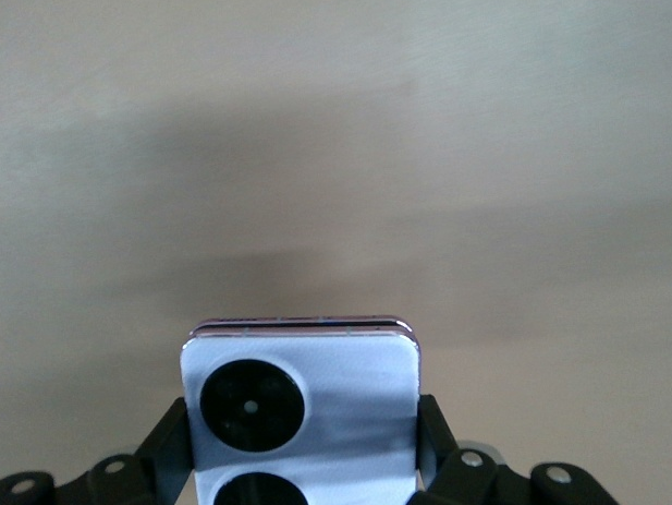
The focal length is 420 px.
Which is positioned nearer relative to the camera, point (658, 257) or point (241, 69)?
point (241, 69)

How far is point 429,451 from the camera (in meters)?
0.12

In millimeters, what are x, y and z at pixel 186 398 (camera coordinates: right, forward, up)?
(-47, 132, -46)

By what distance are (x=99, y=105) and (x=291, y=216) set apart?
0.12m

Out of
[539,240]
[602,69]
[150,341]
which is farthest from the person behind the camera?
[150,341]

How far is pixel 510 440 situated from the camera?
295 mm

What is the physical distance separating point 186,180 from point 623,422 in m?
0.33

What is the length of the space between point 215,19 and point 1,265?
0.639 feet

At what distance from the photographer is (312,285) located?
0.26m

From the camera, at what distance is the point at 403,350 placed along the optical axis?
128 millimetres

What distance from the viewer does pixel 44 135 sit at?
0.23 m

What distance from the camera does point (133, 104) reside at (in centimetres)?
22.2

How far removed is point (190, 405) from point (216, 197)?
0.13 meters

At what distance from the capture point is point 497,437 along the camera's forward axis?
0.29 m

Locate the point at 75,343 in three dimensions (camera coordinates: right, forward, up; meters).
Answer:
(-0.169, 0.270, -0.059)

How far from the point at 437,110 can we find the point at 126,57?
0.16 m

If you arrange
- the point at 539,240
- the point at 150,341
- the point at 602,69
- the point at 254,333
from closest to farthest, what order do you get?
the point at 254,333 < the point at 602,69 < the point at 539,240 < the point at 150,341

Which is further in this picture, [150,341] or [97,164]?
[150,341]

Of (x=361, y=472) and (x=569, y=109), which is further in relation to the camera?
(x=569, y=109)

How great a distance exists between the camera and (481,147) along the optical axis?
228 millimetres

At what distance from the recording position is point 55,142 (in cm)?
22.9

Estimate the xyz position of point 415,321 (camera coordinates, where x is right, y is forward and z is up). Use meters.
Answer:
(0.050, 0.264, -0.043)

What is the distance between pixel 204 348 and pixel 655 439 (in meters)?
0.33
